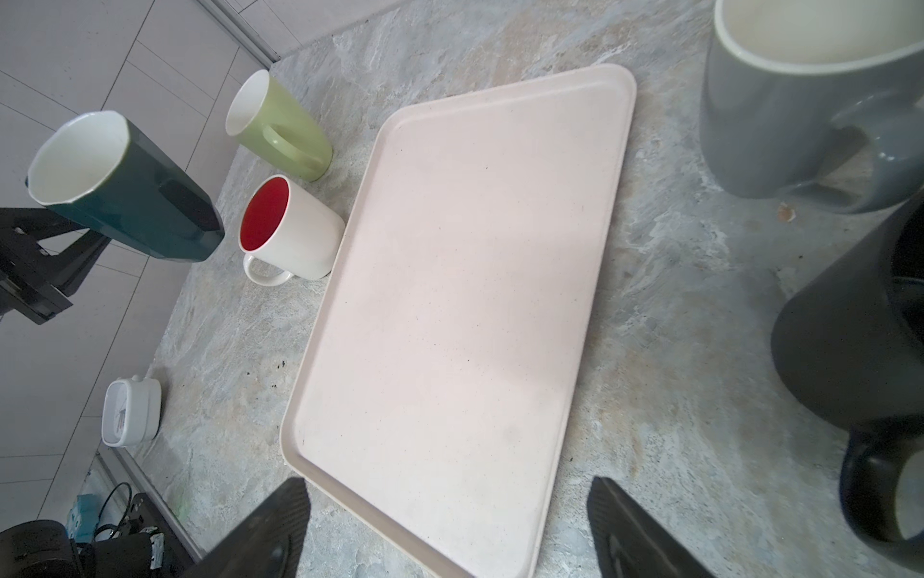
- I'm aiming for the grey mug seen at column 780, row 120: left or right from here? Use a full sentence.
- Aligning the TCP with the grey mug seen at column 780, row 120 requires a shift to the right.
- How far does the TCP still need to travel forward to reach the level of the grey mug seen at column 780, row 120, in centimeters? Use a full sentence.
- Looking down the gripper's axis, the fingertips are behind the grey mug seen at column 780, row 120 by 9.4 cm.
